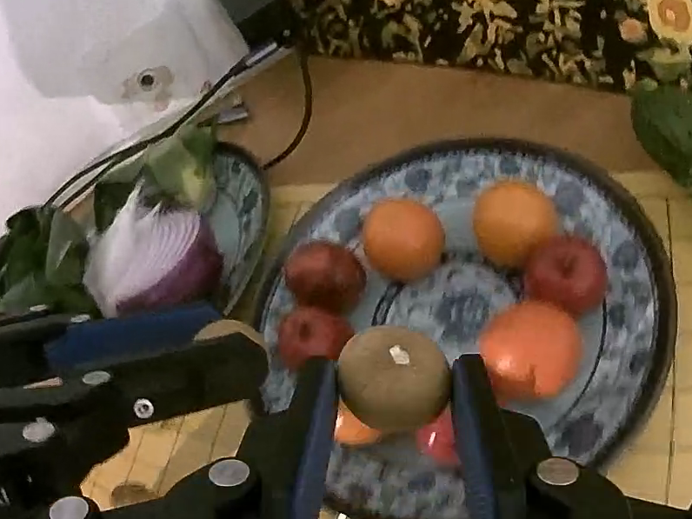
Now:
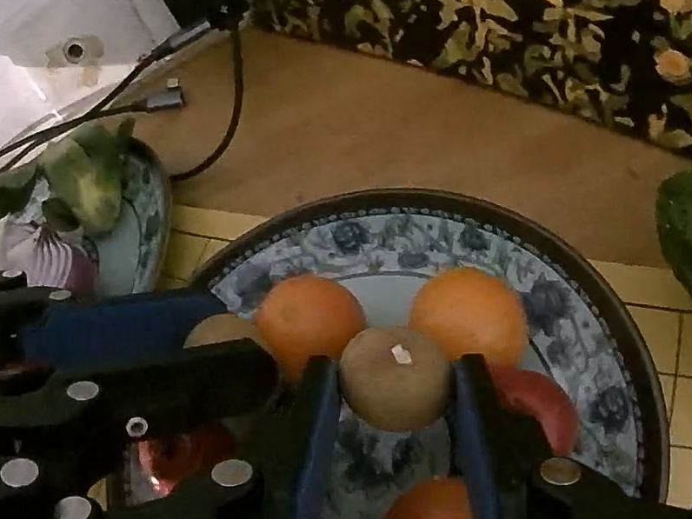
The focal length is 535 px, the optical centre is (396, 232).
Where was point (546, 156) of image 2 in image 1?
[552, 113]
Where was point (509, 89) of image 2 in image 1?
[518, 71]
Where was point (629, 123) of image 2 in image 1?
[610, 81]
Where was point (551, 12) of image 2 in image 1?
[541, 6]
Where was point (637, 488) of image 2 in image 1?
[655, 300]
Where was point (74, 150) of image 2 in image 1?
[176, 148]
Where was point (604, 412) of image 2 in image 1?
[622, 259]
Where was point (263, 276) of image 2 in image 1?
[355, 215]
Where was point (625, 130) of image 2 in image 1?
[608, 87]
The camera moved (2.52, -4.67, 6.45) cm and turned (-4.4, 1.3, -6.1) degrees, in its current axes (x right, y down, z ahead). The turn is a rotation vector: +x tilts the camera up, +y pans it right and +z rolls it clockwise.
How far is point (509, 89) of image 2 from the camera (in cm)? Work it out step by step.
In image 1: (518, 71)
Lens distortion: too large to triangulate
Depth ≈ 23.4 cm
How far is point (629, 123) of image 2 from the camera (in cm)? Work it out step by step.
In image 1: (610, 81)
Lens distortion: too large to triangulate
Depth ≈ 20.2 cm
